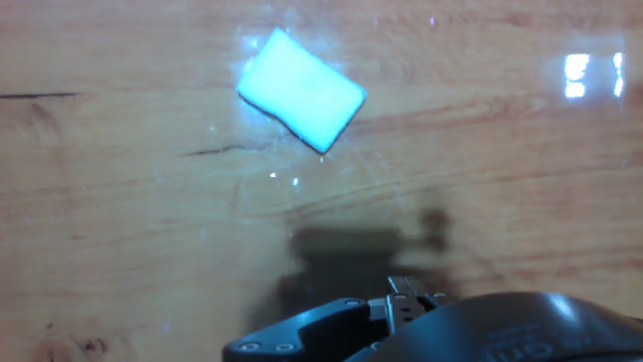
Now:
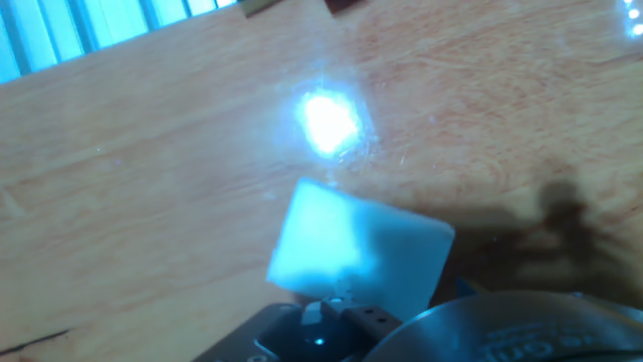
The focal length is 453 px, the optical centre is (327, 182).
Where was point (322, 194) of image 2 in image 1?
[288, 40]
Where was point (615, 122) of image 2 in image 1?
[488, 57]
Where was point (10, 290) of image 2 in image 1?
[39, 50]
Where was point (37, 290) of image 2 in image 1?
[60, 56]
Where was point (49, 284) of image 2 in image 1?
[71, 54]
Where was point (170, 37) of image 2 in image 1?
out of view
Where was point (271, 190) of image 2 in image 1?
[252, 35]
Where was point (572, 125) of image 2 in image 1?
[461, 51]
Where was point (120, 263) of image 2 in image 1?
[129, 54]
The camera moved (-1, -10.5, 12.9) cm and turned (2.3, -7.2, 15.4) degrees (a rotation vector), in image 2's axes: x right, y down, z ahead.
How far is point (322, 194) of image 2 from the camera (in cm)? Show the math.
Same point in image 1: (288, 40)
Lens distortion: small
Corrected for the turn = (288, 40) rotated by (-2.3, 7.2, -15.4) degrees = (311, 68)
Parallax in y = 68 − 194 = -126 px
Pixels from centre = 68 − 182 = -114 px
Depth = (focal length × move down − pixels from centre × move ahead) / parallax = (453 × (-10.5) − (-114) × 12.9) / (-126) = (-4756.5 − (-1470.6)) / (-126) = -3285.9 / (-126) = 26.1 cm
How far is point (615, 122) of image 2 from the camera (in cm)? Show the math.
Same point in image 1: (488, 57)
Lens distortion: small
Corrected for the turn = (488, 57) rotated by (-2.3, 7.2, -15.4) degrees = (513, 23)
Parallax in x = 513 − 615 = -102 px
Pixels from centre = 513 − 327 = 186 px
Depth = (focal length × move right − pixels from centre × move ahead) / parallax = (453 × (-1) − 186 × 12.9) / (-102) = (-453 − 2399.4) / (-102) = -2852.4 / (-102) = 28.0 cm
